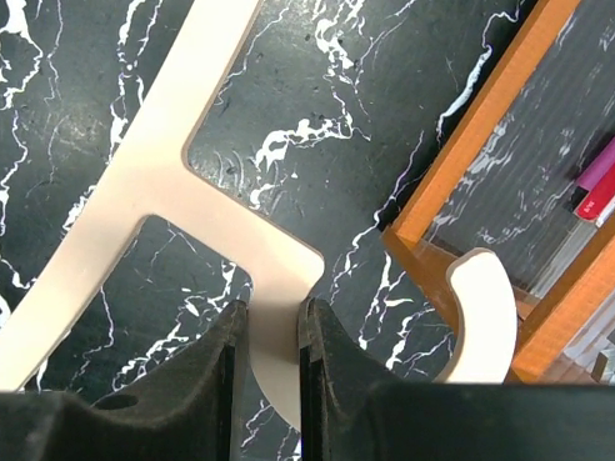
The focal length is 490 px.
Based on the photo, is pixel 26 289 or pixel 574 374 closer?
pixel 574 374

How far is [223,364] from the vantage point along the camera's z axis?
9.2 centimetres

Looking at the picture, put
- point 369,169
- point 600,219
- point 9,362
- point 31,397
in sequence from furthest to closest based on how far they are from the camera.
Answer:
point 600,219 → point 369,169 → point 9,362 → point 31,397

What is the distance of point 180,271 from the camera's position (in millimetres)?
332

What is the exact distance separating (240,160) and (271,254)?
0.179 m

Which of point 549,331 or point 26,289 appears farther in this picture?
point 26,289

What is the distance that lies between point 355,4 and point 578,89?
16.3cm

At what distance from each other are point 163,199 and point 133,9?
17.3cm

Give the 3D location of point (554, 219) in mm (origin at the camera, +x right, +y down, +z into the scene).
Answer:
(186, -8, 371)

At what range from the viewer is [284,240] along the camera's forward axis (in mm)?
137

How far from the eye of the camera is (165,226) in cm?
31.6

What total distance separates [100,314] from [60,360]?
49 millimetres

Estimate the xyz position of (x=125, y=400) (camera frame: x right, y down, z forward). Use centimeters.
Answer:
(-2.7, 2.5, 7.1)

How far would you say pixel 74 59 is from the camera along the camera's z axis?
0.868 ft

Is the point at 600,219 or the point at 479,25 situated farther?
the point at 600,219

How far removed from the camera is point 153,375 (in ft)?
0.279

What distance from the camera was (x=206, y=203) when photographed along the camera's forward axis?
5.33 inches

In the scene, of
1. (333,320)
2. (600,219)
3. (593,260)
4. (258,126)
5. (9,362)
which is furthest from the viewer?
(600,219)

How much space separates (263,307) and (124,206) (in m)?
0.048

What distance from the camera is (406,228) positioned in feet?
1.055

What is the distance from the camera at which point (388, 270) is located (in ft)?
1.201

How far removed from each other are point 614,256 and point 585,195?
19.1cm

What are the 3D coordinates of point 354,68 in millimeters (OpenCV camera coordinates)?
(28, -97, 297)
